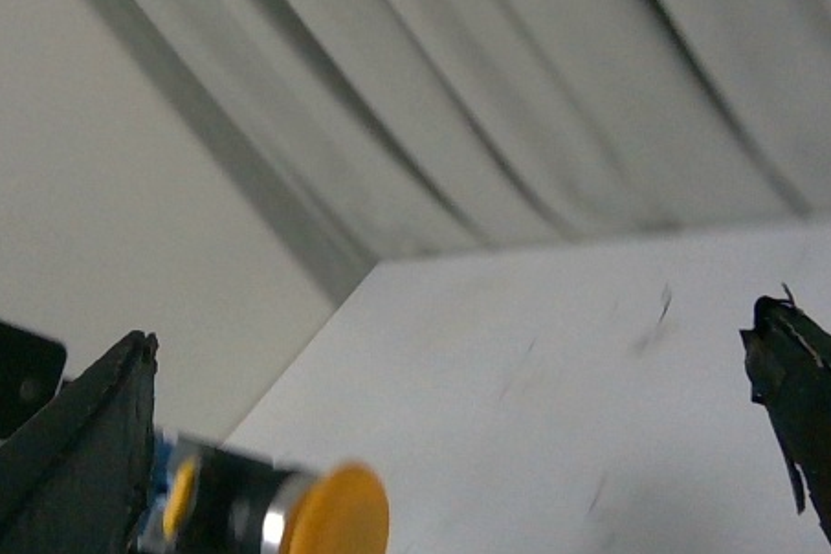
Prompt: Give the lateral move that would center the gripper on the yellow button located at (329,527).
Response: 0.6 inches to the left

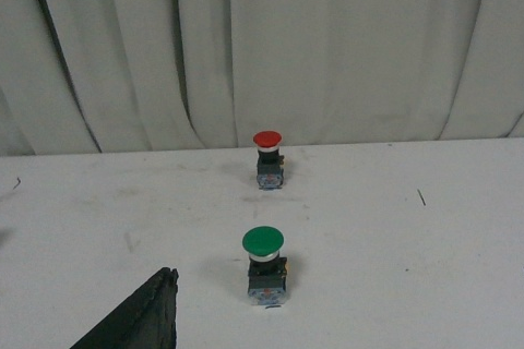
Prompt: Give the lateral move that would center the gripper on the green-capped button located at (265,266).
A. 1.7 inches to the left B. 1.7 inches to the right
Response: A

